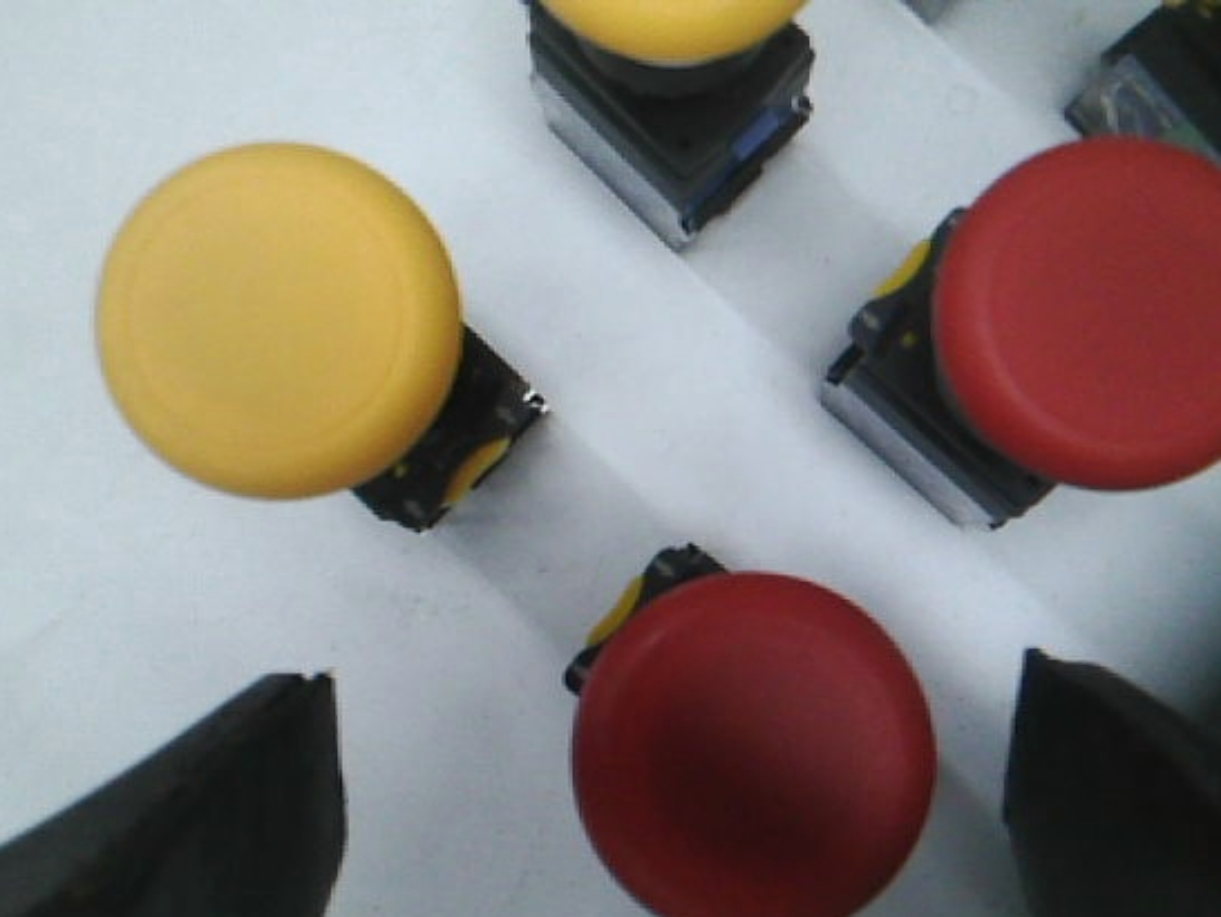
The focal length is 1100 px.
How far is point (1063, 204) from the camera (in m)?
0.119
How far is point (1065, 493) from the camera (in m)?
0.193
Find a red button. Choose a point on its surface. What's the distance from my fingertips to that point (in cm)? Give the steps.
Where the fingertips would meet: pixel (668, 804), depth ≈ 11.6 cm
Red button: pixel (752, 743), depth ≈ 11.5 cm
Forward = object depth - fingertip depth = 11.5 - 11.6 = -0.1 cm
Right of the fingertips ≈ 0.9 cm
Down from the fingertips ≈ -0.7 cm
Total distance = sqrt(forward^2 + right^2 + down^2) = sqrt((-0.1)^2 + 0.9^2 + (-0.7)^2) = 1.1 cm
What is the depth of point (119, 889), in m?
0.075
